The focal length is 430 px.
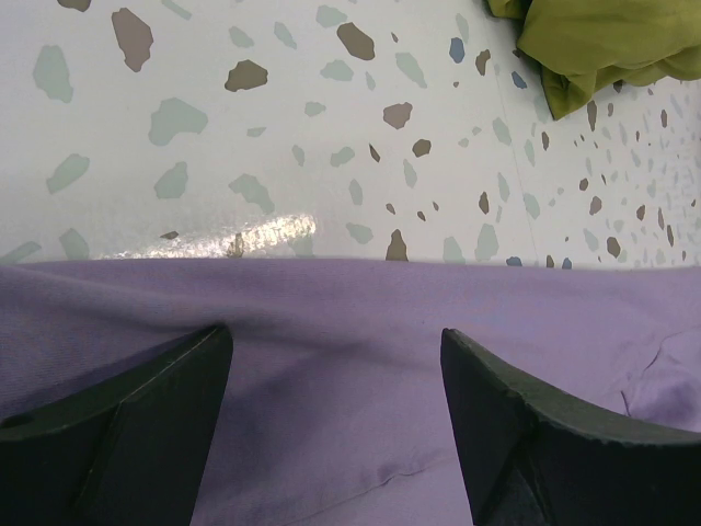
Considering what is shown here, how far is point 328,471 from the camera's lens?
166 mm

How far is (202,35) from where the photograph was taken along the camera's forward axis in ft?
0.514

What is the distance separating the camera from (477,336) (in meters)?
0.226

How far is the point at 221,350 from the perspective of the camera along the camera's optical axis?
13.8 cm

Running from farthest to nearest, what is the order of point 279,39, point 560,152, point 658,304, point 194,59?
point 658,304 > point 560,152 > point 279,39 > point 194,59

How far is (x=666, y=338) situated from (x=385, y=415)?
0.302 m

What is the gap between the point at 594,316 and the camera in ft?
0.969

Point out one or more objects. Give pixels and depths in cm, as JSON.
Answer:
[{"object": "cloth", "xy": [328, 363], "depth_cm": 17.1}]

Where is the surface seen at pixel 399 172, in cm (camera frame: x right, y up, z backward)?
(2.0, 4.5, -20.7)

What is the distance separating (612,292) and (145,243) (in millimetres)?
310

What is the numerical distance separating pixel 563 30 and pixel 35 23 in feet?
0.807

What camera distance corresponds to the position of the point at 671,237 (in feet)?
1.283

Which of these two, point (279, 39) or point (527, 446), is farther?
point (279, 39)

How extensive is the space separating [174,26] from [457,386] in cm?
15.6

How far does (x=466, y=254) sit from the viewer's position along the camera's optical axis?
0.229 meters

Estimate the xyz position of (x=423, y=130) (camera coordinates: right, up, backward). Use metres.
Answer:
(0.034, 0.069, -0.218)

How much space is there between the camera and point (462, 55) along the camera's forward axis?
0.789 feet

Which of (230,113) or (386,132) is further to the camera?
(386,132)
